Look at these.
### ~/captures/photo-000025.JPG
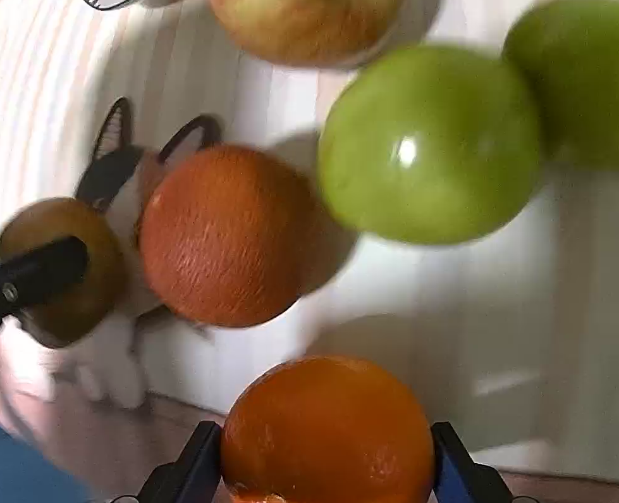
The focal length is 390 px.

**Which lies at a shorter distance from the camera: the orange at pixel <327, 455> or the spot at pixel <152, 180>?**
the orange at pixel <327, 455>

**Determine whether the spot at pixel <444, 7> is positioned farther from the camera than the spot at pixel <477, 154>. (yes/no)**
yes

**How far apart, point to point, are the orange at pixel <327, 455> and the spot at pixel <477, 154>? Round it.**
~3 in

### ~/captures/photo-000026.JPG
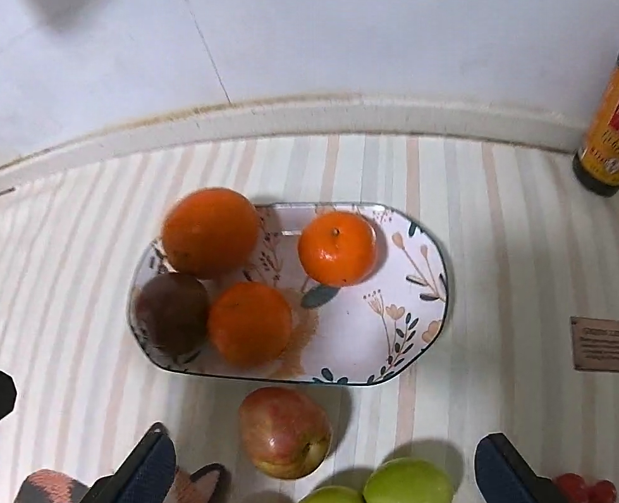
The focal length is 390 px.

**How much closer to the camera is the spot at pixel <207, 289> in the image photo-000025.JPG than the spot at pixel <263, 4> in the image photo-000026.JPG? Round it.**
8 in

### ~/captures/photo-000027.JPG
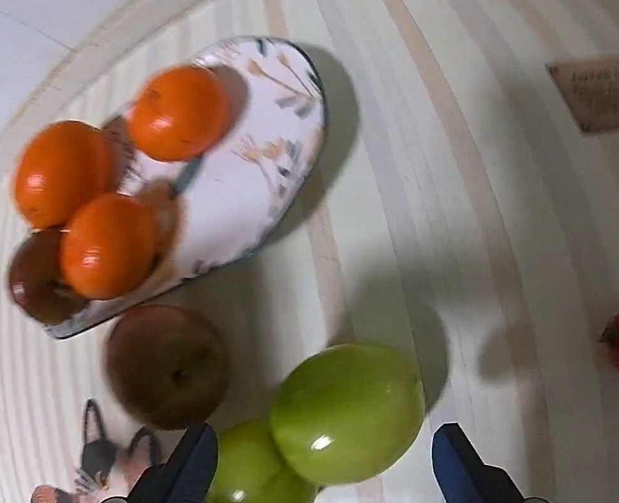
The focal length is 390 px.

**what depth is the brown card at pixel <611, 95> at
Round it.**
~6 in

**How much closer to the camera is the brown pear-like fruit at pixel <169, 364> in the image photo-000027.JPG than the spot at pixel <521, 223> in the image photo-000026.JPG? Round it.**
7 in

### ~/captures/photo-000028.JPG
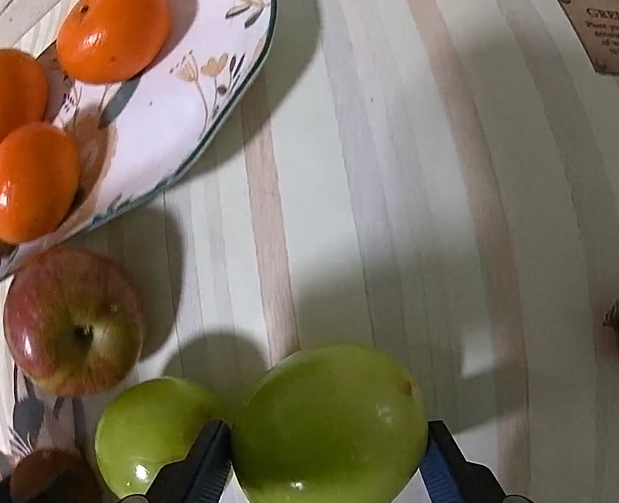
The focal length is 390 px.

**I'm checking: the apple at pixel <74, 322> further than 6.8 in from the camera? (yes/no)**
no

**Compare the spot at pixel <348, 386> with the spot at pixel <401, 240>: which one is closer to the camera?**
the spot at pixel <348, 386>

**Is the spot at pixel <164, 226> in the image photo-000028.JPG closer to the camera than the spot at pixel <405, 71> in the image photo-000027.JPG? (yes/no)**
yes

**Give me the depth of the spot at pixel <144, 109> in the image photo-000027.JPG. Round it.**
~8 in

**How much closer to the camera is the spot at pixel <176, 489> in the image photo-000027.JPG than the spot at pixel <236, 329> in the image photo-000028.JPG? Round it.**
3 in

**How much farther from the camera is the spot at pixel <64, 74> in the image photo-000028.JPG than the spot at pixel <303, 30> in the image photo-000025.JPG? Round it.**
4 in

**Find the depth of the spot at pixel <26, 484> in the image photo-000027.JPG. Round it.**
~11 in

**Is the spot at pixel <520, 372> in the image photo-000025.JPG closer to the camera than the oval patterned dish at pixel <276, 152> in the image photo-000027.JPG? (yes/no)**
yes

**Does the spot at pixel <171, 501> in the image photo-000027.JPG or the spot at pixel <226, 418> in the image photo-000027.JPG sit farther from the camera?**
the spot at pixel <226, 418> in the image photo-000027.JPG

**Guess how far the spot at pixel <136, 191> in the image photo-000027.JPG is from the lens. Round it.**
~10 in

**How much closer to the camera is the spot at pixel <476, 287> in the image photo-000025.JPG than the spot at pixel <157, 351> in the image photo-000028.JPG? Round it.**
2 in

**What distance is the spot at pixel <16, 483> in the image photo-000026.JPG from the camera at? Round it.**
~11 in

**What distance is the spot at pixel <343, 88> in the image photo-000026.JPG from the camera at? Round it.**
~15 in

